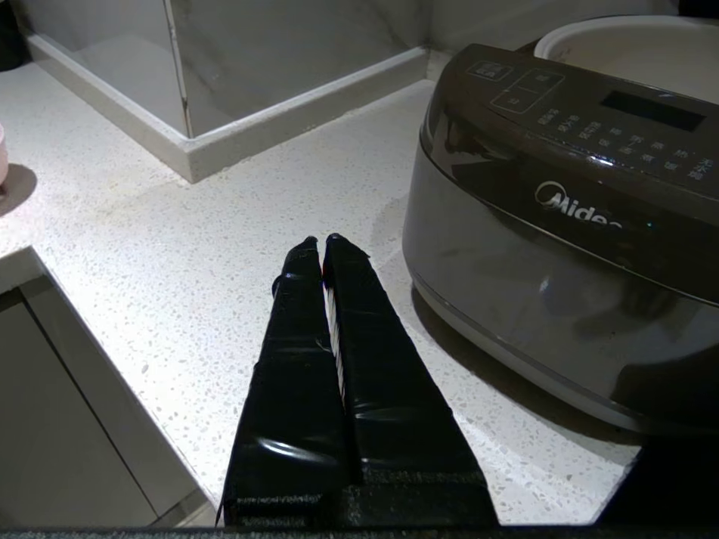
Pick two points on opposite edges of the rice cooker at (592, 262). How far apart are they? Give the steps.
Actual span ≈ 17.5 cm
Opposite edges: (559, 398), (638, 83)
Span in the image = √((638 - 559)² + (398 - 83)²) = 325 px
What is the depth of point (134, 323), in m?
0.392
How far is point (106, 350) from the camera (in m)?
0.377
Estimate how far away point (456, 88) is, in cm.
26.9
